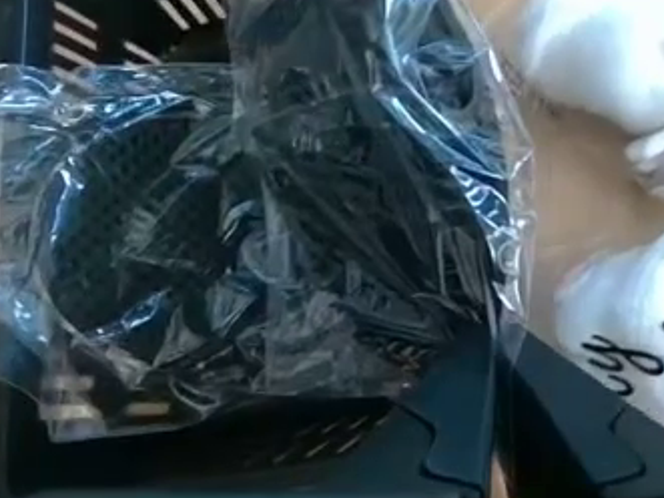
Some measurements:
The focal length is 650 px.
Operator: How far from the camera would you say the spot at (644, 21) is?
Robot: 140 millimeters
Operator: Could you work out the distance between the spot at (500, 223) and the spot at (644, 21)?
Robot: 76 millimeters
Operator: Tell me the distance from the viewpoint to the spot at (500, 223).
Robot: 103 millimeters
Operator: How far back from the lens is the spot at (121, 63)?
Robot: 209 millimeters
